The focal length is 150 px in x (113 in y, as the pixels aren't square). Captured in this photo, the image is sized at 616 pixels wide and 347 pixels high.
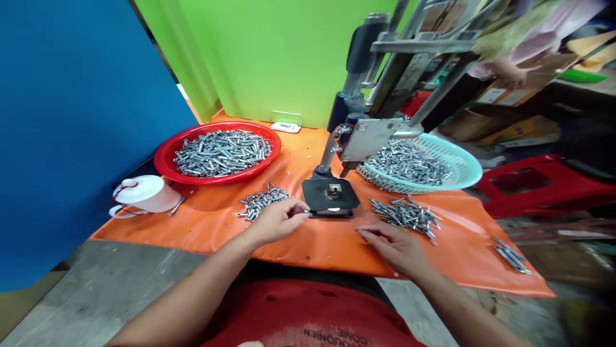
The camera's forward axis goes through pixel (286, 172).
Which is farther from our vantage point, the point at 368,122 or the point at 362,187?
the point at 362,187

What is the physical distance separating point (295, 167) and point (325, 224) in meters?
0.241

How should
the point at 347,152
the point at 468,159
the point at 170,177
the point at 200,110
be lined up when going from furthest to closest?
the point at 200,110
the point at 468,159
the point at 170,177
the point at 347,152

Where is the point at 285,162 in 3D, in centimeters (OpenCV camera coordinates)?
(-0.4, -4.3, 50.4)

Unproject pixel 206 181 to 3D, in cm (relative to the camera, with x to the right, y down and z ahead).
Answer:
(-18.5, 2.7, 34.9)

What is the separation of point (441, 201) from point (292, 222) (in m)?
0.438

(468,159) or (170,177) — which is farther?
(468,159)

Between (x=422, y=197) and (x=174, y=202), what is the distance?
66.7cm

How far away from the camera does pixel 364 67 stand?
0.674ft

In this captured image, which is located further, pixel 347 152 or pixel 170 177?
pixel 170 177

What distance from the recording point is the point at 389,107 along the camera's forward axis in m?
0.160

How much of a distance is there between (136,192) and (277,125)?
0.548 metres

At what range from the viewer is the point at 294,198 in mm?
274

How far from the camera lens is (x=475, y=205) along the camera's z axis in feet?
1.249

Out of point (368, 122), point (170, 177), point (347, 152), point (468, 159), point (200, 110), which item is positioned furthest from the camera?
point (200, 110)

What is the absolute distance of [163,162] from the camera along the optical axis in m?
0.381

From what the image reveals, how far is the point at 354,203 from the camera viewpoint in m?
0.366

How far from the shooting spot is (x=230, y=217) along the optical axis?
371 mm

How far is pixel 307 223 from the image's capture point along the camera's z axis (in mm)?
362

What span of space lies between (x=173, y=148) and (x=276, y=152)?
30.1cm

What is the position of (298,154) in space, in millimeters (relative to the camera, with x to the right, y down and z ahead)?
(43, -87, 538)

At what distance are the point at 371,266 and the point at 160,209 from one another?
49.1 centimetres

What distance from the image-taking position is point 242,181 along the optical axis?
1.487ft
